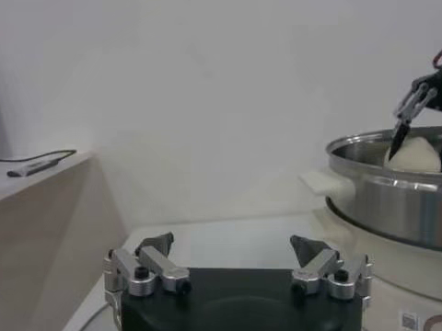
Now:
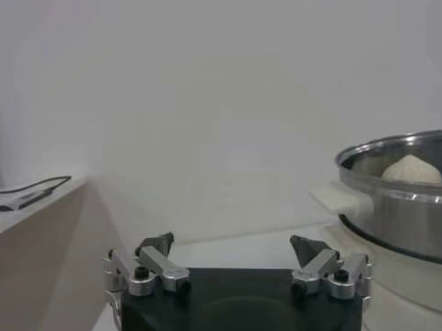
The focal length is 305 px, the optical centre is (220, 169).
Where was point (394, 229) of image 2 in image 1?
[376, 212]
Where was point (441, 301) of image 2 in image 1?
[413, 281]
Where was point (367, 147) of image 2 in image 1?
[359, 139]
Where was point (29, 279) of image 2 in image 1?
[32, 246]
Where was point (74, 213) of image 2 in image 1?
[77, 186]
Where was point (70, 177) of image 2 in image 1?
[75, 151]
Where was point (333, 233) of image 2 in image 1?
[319, 217]
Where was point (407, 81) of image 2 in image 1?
[411, 77]
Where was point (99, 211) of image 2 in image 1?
[102, 185]
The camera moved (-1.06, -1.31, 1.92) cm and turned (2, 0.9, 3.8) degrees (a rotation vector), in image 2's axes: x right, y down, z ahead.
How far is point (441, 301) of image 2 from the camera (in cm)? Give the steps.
Same point in image 1: (413, 281)
Lens distortion: small
With the camera's turn undone = (413, 281) rotated by (-2, -0.9, -3.8) degrees = (416, 279)
Parallax in x = 416 - 441 = -25 px
Pixels from centre = 416 - 220 = 196 px
Depth = (focal length * move right - pixels from centre * move ahead) / parallax = (305 * (-1.06) - 196 * 1.92) / (-25) = (-323.3 - 376.32) / (-25) = -699.62 / (-25) = 28.0 cm
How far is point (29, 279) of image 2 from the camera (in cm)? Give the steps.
Same point in image 1: (32, 246)
Lens distortion: small
With the camera's turn undone = (32, 246) rotated by (-2, -0.9, -3.8) degrees = (29, 271)
Parallax in y = 271 - 279 = -8 px, too small to triangulate
Estimated depth ≈ 74.3 cm
